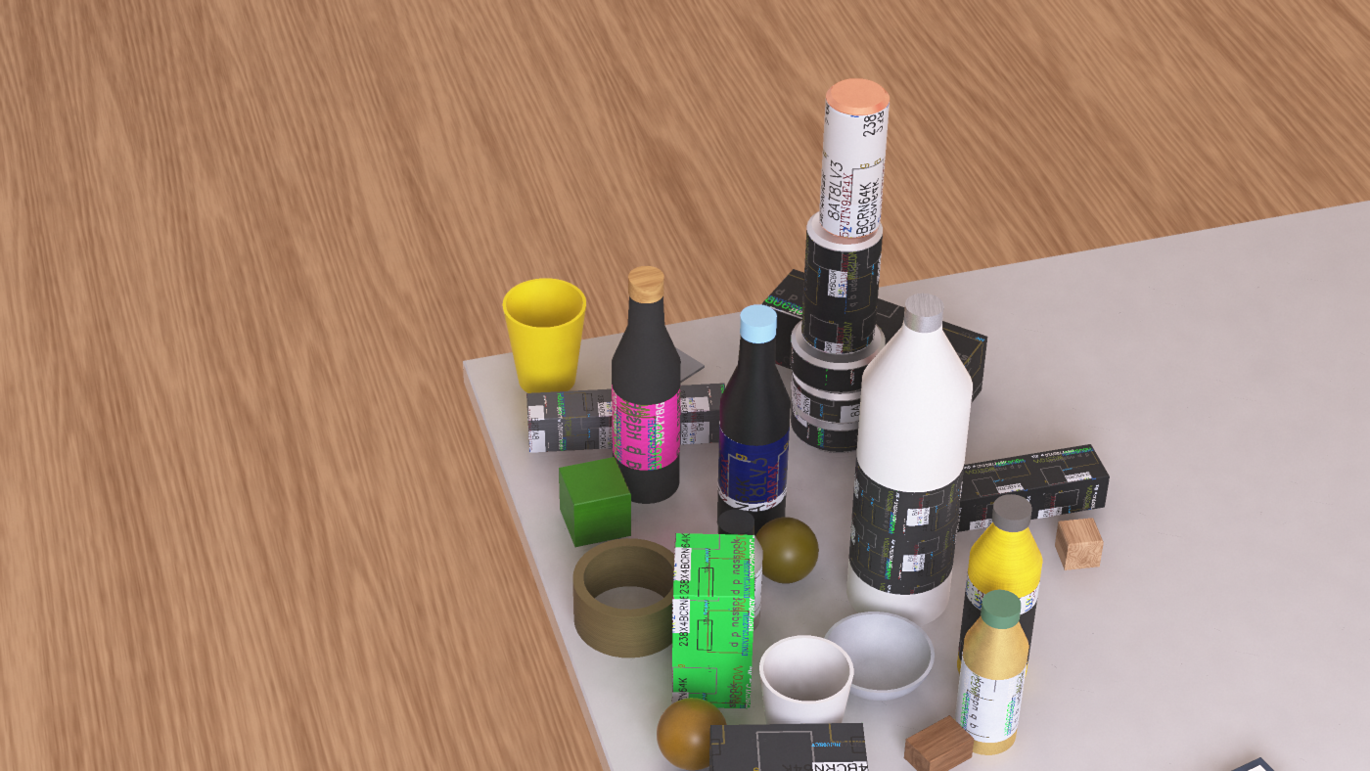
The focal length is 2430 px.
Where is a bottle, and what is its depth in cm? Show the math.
Position in the image: (754, 425)
Edge pixels: (719, 418), (789, 421)
Apparent span = sqrt((789 - 719)^2 + (421 - 418)^2) = 70 px
Real span: about 5.9 cm
Distance from the camera = focal length * real span / apparent span = 2430 * 5.9 / 70 = 204.8 cm
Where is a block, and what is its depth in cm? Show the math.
Position in the image: (939, 747)
Edge pixels: (910, 763), (967, 732)
Apparent span = sqrt((967 - 910)^2 + (763 - 732)^2) = 65 px
Real span: about 5.2 cm
Distance from the camera = focal length * real span / apparent span = 2430 * 5.2 / 65 = 194.4 cm
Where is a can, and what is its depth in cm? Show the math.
Position in the image: (853, 158)
Edge pixels: (849, 238), (858, 78)
Apparent span = sqrt((858 - 849)^2 + (238 - 78)^2) = 160 px
Real span: about 14.0 cm
Distance from the camera = focal length * real span / apparent span = 2430 * 14.0 / 160 = 212.6 cm
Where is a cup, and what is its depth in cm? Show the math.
Position in the image: (805, 681)
Edge pixels: (760, 679), (851, 679)
Apparent span = 851 - 760 = 91 px
Real span: about 7.1 cm
Distance from the camera = focal length * real span / apparent span = 2430 * 7.1 / 91 = 189.6 cm
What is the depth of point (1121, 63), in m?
4.496
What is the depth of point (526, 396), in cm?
221.2
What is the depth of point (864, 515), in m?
1.987
